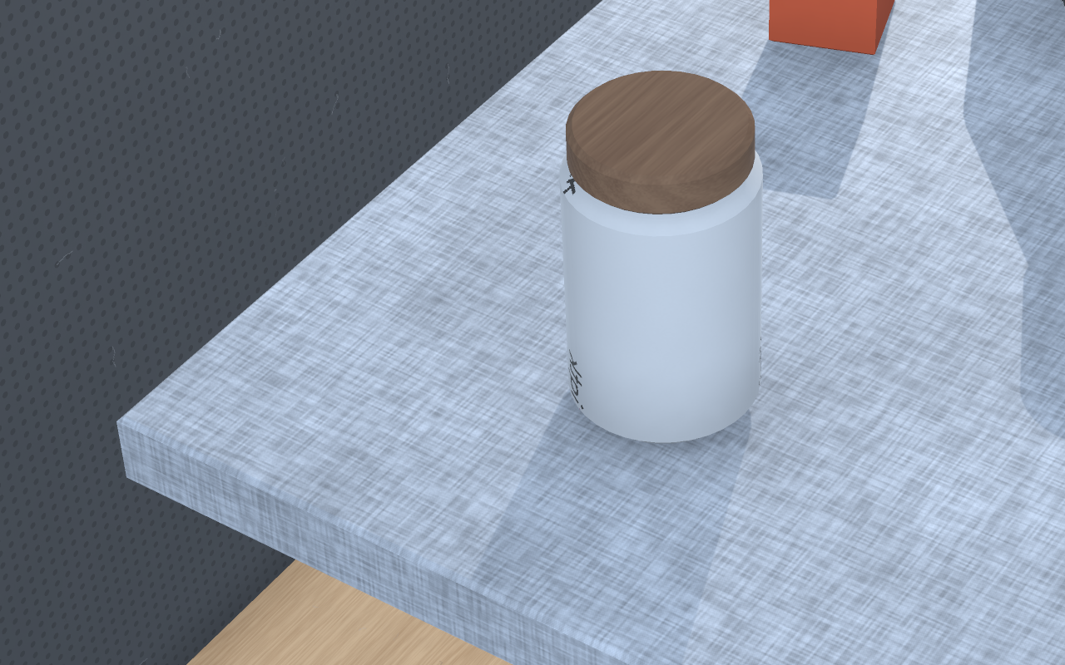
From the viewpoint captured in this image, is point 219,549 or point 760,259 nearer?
point 760,259

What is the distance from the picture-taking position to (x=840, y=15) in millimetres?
1131

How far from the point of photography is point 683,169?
90.5 centimetres

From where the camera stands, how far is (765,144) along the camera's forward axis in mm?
1100

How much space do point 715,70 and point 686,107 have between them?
211 millimetres

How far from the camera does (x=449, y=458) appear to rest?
3.204 ft

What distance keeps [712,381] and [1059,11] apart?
0.940ft

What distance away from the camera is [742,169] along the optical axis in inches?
36.08

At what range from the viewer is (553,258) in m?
1.054

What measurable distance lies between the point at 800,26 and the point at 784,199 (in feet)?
0.316

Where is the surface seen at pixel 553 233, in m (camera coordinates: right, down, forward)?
(0.008, -0.036, 1.065)

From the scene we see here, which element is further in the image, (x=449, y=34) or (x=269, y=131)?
(x=449, y=34)

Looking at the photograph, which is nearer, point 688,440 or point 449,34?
point 688,440

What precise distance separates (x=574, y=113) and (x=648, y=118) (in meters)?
0.023

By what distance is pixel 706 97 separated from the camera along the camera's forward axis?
36.74 inches

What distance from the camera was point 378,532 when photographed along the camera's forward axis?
0.951m

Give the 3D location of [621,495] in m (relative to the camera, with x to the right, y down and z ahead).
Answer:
(0.029, 0.053, 0.960)
